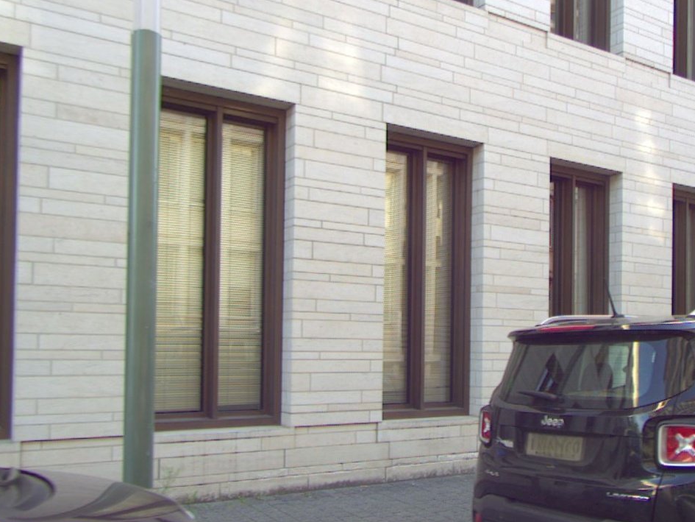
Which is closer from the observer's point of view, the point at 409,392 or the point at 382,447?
the point at 382,447

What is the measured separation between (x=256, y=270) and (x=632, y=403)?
4647 millimetres

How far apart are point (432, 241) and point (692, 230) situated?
16.7 feet

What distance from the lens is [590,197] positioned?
32.1ft

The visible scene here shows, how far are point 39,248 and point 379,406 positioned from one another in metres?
3.61

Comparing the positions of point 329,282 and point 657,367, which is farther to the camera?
point 329,282

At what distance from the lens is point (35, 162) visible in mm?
5964

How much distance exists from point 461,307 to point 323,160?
240cm

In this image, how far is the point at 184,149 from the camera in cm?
706

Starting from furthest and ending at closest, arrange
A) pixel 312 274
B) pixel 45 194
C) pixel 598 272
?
pixel 598 272 > pixel 312 274 > pixel 45 194

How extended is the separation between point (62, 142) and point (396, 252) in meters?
3.63

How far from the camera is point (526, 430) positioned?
3755 mm

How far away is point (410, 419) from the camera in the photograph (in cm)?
761

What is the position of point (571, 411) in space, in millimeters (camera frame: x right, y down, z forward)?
(1138, 733, 3577)

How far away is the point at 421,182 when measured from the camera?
819 cm

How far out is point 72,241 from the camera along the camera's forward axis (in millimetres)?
6057

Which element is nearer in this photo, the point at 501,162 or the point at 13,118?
the point at 13,118

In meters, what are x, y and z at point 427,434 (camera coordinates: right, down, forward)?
(0.88, 1.81, 7.72)

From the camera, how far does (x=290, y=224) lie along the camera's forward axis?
706 cm

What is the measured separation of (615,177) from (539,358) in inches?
251

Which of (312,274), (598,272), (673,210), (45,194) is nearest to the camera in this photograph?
(45,194)

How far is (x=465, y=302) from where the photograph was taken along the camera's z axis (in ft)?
27.4

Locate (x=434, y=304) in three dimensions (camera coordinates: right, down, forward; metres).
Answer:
(1.03, 0.49, 8.46)
